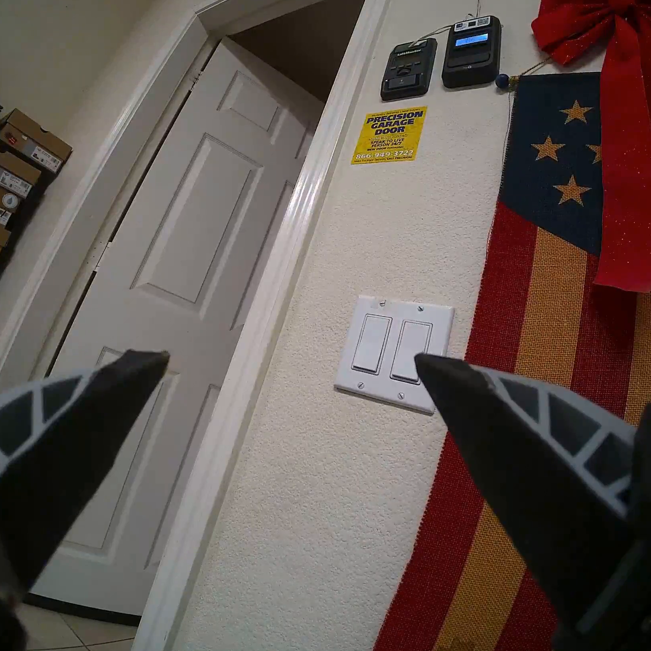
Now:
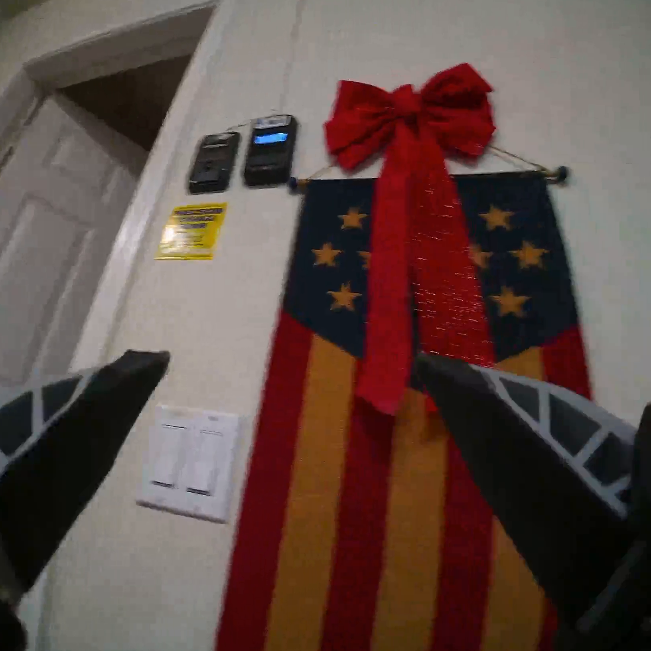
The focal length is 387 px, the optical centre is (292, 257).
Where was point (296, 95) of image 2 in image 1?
[490, 5]
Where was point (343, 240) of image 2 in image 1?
[567, 134]
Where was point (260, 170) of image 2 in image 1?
[463, 70]
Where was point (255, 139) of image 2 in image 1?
[454, 42]
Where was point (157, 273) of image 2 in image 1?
[354, 177]
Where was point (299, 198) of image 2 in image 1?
[511, 95]
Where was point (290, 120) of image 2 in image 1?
[492, 20]
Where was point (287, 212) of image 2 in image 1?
[497, 110]
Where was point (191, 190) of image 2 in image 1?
[385, 97]
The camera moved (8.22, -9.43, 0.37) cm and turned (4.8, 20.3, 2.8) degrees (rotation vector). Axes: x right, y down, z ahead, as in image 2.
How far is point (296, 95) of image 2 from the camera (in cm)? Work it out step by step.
Same point in image 1: (490, 5)
Lens distortion: too large to triangulate
Depth ≈ 69.3 cm
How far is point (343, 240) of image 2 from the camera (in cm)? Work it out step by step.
Same point in image 1: (567, 134)
Lens distortion: too large to triangulate
Depth ≈ 50.9 cm
